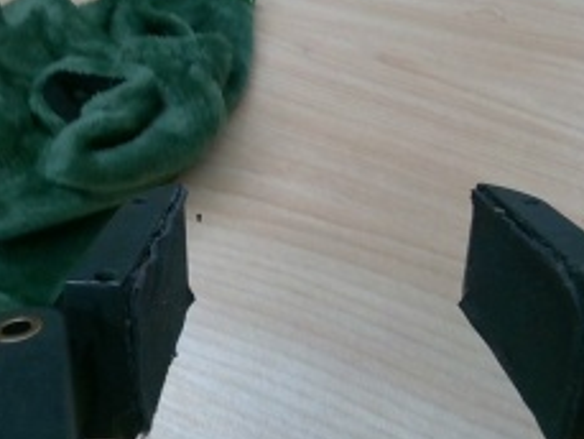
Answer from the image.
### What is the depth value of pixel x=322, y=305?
around 19.1 cm

